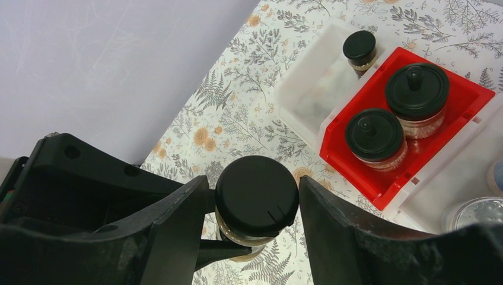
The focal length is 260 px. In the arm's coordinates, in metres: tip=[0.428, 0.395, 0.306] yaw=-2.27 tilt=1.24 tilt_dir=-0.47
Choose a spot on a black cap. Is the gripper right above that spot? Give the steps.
Black cap: at (255, 191)
Where the gripper would land: (252, 177)
Error right in the image: about 0.014 m
Error up in the image: about -0.010 m
Image right, in the arm's axes = (cos(yaw), sin(yaw)) = (cos(-2.27), sin(-2.27)) = (-0.644, -0.765)
Image up, in the arm's axes = (-sin(yaw), cos(yaw)) = (0.765, -0.644)
Move = error right * image right + error up * image up = 0.014 * (-0.644, -0.765) + (-0.010) * (0.765, -0.644) = (-0.017, -0.004) m
New position = tip + move = (0.428, 0.395) + (-0.017, -0.004) = (0.411, 0.391) m
Length of the move = sqrt((-0.017)^2 + (-0.004)^2) = 0.017 m
Lined up (within 0.02 m)? 0.017 < 0.02, so yes
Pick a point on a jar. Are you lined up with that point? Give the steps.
Jar: at (376, 142)
Where the gripper would land: (252, 177)
Error right in the image: about 0.046 m
Error up in the image: about 0.062 m
Image right, in the arm's axes = (cos(yaw), sin(yaw)) = (cos(-2.27), sin(-2.27)) = (-0.644, -0.765)
Image up, in the arm's axes = (-sin(yaw), cos(yaw)) = (0.765, -0.644)
Move = error right * image right + error up * image up = 0.046 * (-0.644, -0.765) + 0.062 * (0.765, -0.644) = (0.018, -0.075) m
New position = tip + move = (0.428, 0.395) + (0.018, -0.075) = (0.446, 0.320) m
Length of the move = sqrt(0.018^2 + (-0.075)^2) = 0.077 m
Lined up (within 0.02 m)? 0.077 >= 0.02, so no
